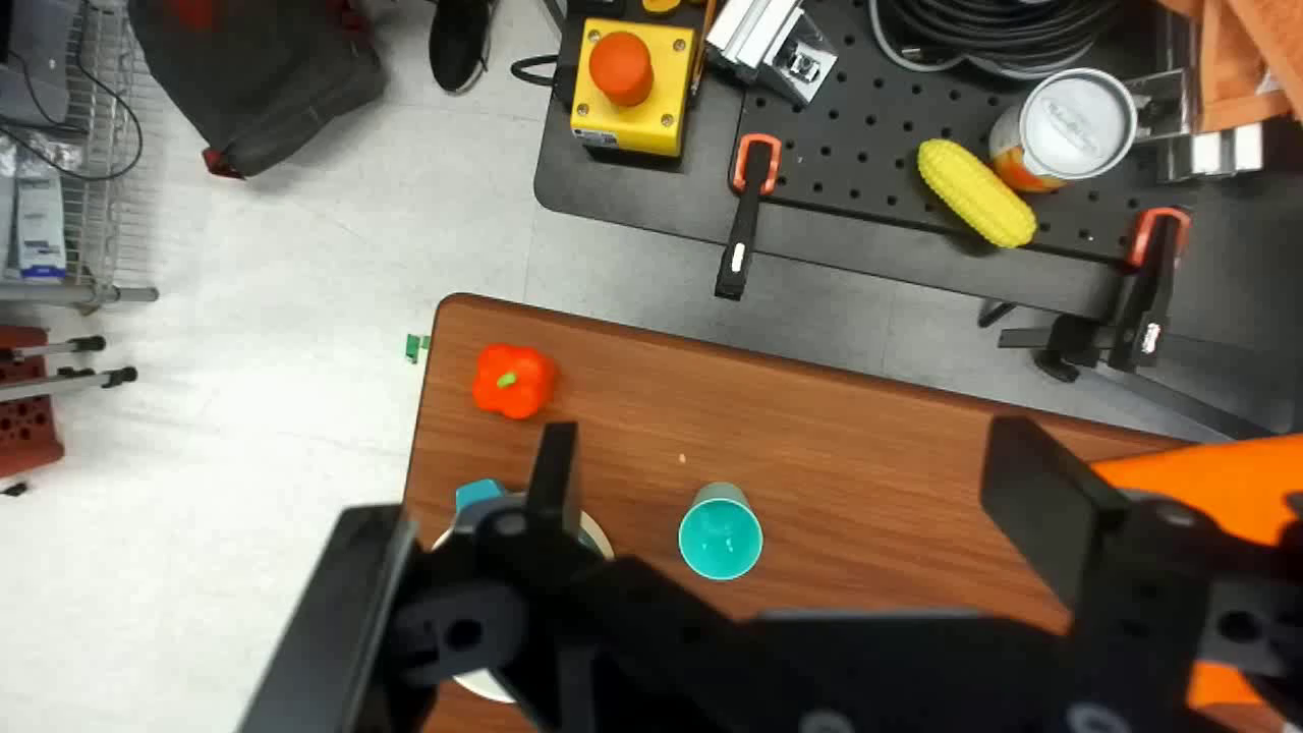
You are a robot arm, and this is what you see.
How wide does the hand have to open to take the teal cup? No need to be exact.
2 inches

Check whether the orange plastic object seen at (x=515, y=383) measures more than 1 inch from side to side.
yes

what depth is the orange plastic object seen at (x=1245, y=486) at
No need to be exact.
Roughly 17 inches.

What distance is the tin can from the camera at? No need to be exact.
About 18 inches from the camera.

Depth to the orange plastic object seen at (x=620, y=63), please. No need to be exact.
The camera is 18 inches from the orange plastic object seen at (x=620, y=63).

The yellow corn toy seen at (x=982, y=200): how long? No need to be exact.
My estimate is 4 inches.

